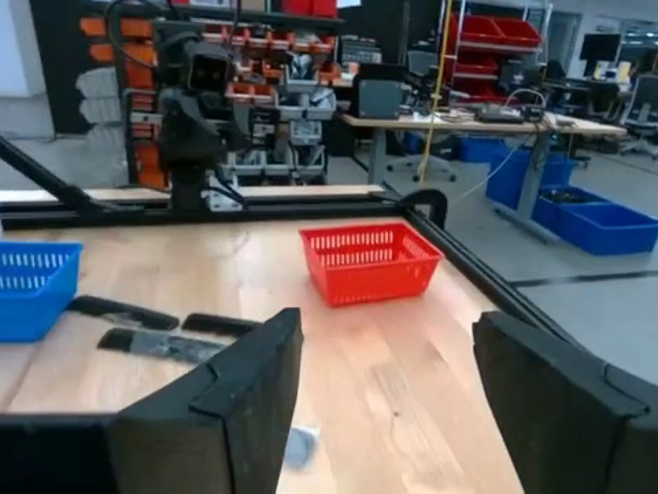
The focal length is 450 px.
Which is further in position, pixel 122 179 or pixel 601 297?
pixel 122 179

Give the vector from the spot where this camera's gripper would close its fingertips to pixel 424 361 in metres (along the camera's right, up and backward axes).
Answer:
(0.080, -0.094, -0.327)

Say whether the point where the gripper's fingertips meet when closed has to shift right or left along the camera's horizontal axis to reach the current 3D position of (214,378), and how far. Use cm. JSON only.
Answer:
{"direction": "left", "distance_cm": 3.2}

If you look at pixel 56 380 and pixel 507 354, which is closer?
pixel 507 354

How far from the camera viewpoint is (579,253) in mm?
2929

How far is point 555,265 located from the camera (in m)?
2.724

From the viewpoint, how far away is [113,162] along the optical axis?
9.647ft

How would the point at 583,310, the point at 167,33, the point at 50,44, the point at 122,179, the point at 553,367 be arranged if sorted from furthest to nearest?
the point at 50,44
the point at 122,179
the point at 583,310
the point at 167,33
the point at 553,367

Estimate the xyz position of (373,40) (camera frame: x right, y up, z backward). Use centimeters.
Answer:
(44.4, 203.6, -438.9)

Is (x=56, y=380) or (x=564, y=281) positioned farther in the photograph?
(x=564, y=281)

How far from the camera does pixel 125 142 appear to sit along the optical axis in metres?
2.565

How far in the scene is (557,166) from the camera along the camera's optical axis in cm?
338.4

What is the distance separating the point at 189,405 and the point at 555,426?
5.7 cm

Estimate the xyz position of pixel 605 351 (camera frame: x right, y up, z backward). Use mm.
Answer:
(1229, -467, -1922)

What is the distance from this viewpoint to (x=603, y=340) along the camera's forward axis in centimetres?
200.1

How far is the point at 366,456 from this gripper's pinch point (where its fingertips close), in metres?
0.261

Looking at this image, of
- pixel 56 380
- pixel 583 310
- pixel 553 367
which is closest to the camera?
pixel 553 367

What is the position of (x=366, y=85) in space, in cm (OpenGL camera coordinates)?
(19.9, 83.7, -231.5)

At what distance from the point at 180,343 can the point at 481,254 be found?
261.0 centimetres

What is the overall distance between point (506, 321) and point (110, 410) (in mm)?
355

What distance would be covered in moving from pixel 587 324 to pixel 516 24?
12.143ft

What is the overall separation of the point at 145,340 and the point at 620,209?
352.2cm

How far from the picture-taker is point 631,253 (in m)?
2.983

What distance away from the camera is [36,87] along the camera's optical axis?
4.097 meters

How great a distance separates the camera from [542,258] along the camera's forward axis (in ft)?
9.246

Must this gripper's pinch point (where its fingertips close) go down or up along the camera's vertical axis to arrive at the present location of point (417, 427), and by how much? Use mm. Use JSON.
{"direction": "down", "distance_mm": 127}

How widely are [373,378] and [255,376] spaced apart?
0.357 meters
